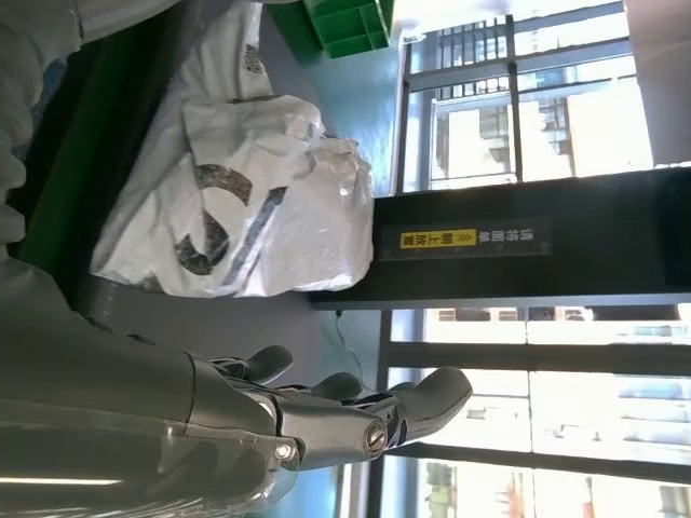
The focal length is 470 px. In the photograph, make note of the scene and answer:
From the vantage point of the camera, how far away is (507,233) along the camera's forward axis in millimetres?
538

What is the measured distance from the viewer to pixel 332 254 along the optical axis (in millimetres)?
480

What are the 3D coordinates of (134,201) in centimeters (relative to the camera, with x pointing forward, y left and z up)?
(30.4, 13.8, 3.8)

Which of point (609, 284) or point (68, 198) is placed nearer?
point (68, 198)

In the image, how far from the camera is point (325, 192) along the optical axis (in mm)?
445

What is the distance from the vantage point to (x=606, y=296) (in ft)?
1.56

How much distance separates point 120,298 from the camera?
303 mm

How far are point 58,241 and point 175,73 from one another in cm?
15.7

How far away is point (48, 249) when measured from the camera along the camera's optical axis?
28.3 centimetres

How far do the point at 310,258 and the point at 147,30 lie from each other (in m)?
0.24

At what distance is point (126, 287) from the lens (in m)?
0.31

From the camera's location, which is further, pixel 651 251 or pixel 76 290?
pixel 651 251

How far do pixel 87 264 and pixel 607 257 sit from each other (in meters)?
0.48

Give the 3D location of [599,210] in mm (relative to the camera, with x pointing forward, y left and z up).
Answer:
(512, -280, 53)

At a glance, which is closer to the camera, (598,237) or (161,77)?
(161,77)

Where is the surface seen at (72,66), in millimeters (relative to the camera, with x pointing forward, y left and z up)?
(321, 189, 134)

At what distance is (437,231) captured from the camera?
0.57m

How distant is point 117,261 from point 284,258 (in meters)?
0.17

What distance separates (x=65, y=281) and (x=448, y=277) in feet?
1.28

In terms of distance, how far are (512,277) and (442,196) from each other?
5.31 inches

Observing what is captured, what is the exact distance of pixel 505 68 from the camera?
3.70m
